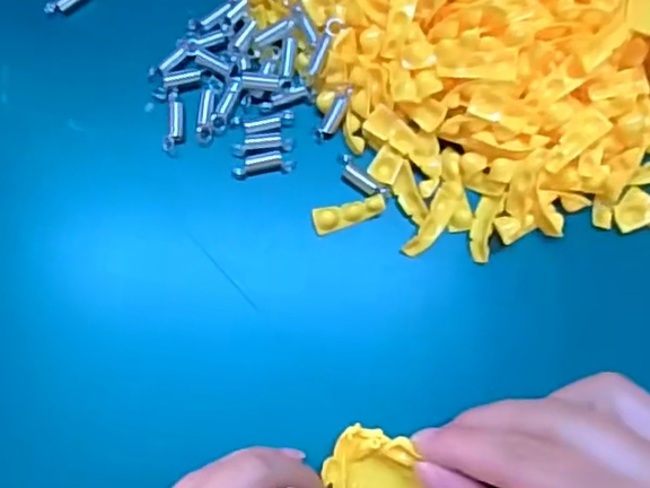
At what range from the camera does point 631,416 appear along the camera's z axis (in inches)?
9.28

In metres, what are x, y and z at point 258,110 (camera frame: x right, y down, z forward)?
(-0.031, -0.057, 0.298)

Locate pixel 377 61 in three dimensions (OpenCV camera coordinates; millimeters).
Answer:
(19, -73, 289)

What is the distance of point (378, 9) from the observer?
0.942 feet

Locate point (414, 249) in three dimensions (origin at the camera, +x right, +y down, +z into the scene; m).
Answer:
(0.035, 0.003, 0.289)

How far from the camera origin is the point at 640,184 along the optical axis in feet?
1.001

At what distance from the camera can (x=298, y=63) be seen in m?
0.300

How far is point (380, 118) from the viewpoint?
29.2 cm

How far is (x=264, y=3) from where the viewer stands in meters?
0.303

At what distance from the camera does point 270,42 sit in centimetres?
29.3

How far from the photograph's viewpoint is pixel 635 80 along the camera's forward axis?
299 mm

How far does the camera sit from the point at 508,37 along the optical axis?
277 millimetres
